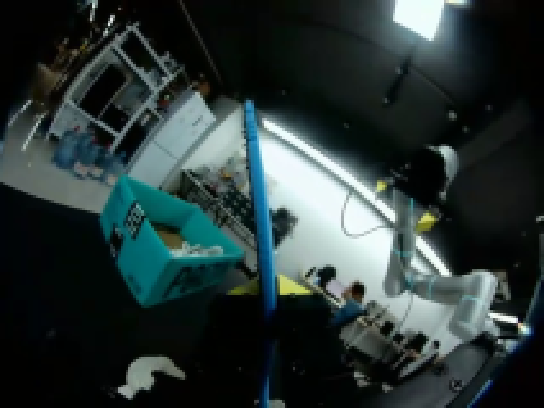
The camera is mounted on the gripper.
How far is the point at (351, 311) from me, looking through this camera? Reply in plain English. Somewhere near 1.64 m.
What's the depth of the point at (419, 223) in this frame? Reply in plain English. That's 0.19 m.
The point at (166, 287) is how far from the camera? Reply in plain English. The camera is 0.29 m from the point at (166, 287).
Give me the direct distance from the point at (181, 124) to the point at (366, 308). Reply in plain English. The distance is about 3.94 m.
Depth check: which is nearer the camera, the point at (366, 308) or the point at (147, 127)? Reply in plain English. The point at (366, 308), by the look of it.
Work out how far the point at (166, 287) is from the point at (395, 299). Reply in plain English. Around 3.87 m, point to point.
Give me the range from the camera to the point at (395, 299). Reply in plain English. Roughly 2.59 m.
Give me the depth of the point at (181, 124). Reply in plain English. It's 2.56 m away.
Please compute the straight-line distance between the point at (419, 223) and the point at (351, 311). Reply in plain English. That's roughly 1.96 m.
